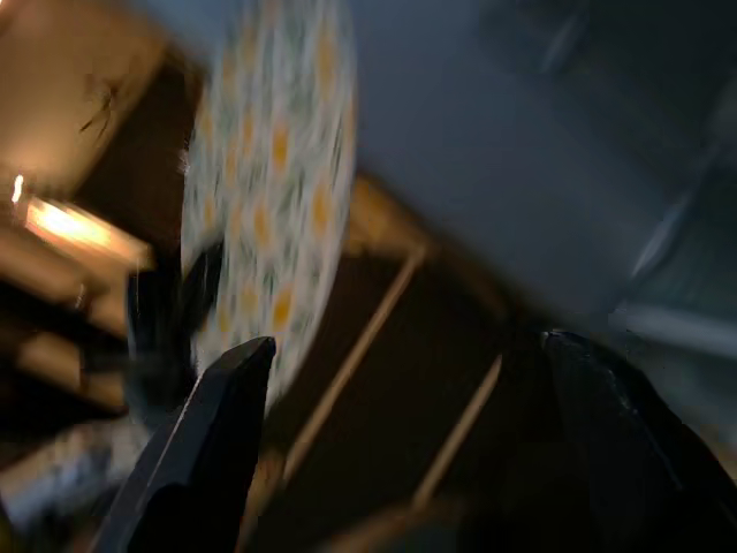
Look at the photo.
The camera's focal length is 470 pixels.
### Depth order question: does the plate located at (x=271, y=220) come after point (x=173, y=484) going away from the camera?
Yes.

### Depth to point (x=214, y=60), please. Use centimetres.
27.1 cm.

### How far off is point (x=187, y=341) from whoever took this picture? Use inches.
11.2 in.

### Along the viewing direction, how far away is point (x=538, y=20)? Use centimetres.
30.8 cm.

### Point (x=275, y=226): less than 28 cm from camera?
Yes.

